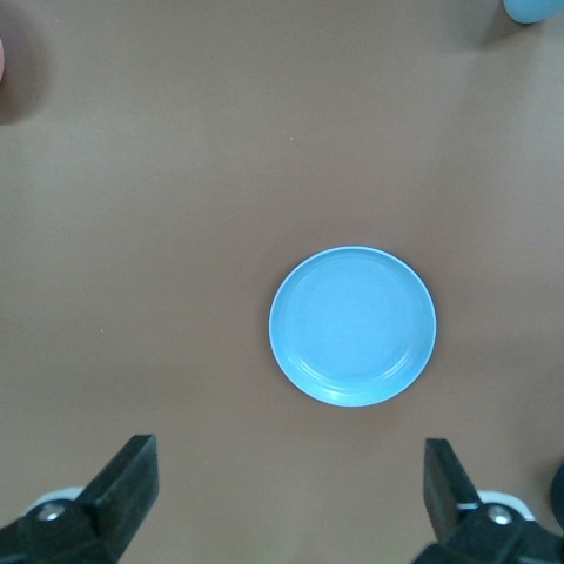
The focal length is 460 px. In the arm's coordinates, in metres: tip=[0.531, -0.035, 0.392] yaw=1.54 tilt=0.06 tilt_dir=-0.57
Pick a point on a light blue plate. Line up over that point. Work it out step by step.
Light blue plate: at (354, 326)
Going straight down, the gripper lands at: (323, 277)
Offset right in the picture ≈ 0.037 m
Offset up in the picture ≈ -0.061 m
Picture right, in the arm's axes = (cos(yaw), sin(yaw)) = (cos(1.54), sin(1.54)) = (0.031, 1.000)
Picture up, in the arm's axes = (-sin(yaw), cos(yaw)) = (-1.000, 0.031)
Move = offset right × picture right + offset up × picture up = 0.037 × (0.031, 1.000) + (-0.061) × (-1.000, 0.031) = (0.062, 0.035) m
Goal = tip + move = (0.531, -0.035) + (0.062, 0.035) = (0.593, 0.000) m
Distance to move = √(0.062² + 0.035²) = 0.071 m
Lined up before the move (within 0.02 m)? 0.071 ≥ 0.02, so no
